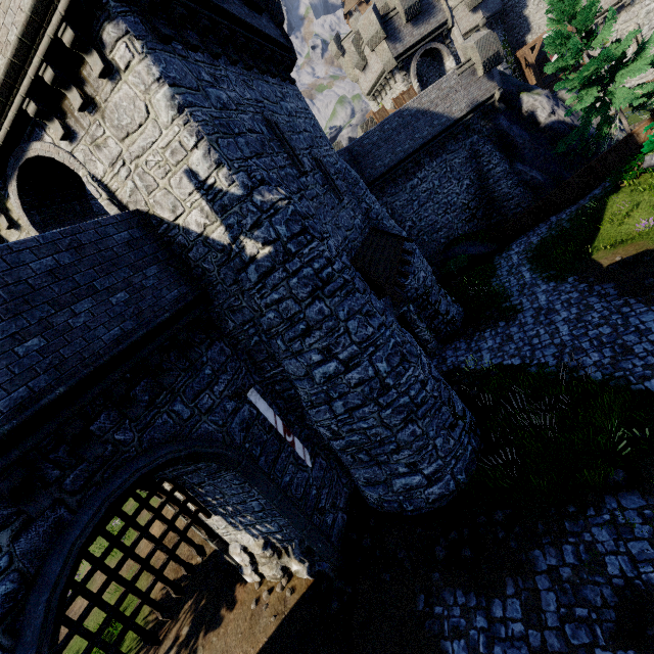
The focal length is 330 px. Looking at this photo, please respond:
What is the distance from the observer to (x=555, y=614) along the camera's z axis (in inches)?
242

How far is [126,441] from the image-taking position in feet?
21.1

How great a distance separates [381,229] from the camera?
15.1m

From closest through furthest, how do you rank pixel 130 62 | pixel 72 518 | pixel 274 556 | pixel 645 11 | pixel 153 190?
pixel 72 518, pixel 130 62, pixel 153 190, pixel 274 556, pixel 645 11

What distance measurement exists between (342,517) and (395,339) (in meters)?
6.32

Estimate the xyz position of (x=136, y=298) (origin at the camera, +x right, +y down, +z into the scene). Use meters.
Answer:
(-4.25, -0.63, 7.29)

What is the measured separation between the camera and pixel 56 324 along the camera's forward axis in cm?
585

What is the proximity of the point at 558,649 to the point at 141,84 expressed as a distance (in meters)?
13.4

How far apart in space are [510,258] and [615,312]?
8.73m

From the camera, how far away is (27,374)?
5242 millimetres

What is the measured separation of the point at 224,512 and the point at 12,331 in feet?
25.0

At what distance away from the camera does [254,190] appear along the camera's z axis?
303 inches

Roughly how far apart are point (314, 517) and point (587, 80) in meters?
24.8

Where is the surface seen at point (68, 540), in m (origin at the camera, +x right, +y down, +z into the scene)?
(-4.02, 3.32, 5.09)

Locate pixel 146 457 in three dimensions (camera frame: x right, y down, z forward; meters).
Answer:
(-3.58, 2.59, 6.49)

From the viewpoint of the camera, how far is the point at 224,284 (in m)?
8.84

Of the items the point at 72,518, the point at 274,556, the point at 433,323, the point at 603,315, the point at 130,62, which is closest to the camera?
the point at 72,518

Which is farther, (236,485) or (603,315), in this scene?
(603,315)

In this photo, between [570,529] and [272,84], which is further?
[272,84]

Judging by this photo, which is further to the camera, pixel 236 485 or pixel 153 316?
pixel 236 485

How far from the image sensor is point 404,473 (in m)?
9.34

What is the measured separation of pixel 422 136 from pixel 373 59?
9.00 metres

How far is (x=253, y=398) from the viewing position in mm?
8297
